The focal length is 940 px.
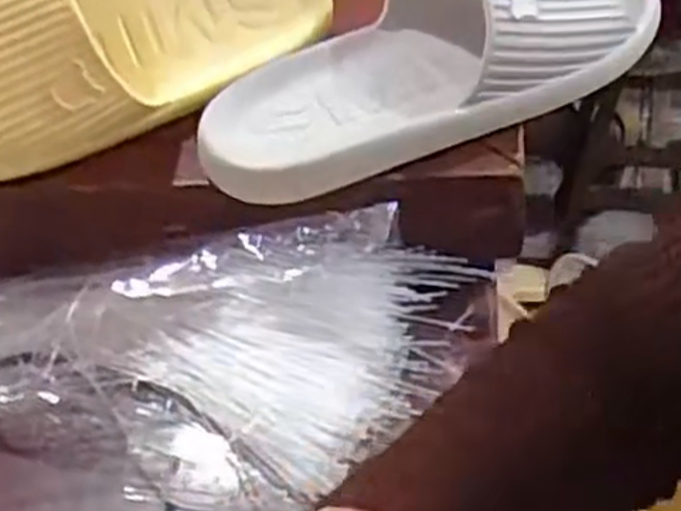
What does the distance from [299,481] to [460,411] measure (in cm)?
9.8

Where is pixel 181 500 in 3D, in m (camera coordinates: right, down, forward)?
(-0.072, 0.113, 0.451)

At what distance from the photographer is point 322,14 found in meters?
0.538

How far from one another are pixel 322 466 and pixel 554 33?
0.796 ft

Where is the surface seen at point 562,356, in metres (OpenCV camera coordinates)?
(0.089, 0.040, 0.374)

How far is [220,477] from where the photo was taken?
1.486 feet

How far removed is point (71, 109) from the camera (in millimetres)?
466

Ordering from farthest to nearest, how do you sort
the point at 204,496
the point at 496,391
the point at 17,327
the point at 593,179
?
1. the point at 593,179
2. the point at 17,327
3. the point at 204,496
4. the point at 496,391

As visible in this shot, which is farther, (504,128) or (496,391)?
(504,128)

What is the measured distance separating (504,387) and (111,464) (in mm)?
200

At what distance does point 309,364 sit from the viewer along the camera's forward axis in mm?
468

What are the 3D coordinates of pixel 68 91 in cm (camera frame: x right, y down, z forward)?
(-12.9, -7.9, 45.8)

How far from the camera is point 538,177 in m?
1.510

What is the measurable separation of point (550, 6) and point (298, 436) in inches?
9.86

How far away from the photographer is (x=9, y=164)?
483 mm

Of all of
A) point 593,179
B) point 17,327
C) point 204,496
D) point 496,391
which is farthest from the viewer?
point 593,179

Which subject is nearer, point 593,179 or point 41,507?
point 41,507

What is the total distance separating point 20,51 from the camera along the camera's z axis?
17.67 inches

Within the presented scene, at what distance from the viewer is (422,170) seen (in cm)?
47.0

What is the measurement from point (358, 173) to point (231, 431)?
0.138m

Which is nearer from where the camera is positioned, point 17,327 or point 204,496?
point 204,496

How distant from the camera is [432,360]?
1.531ft

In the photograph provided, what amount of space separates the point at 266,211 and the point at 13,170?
0.130m
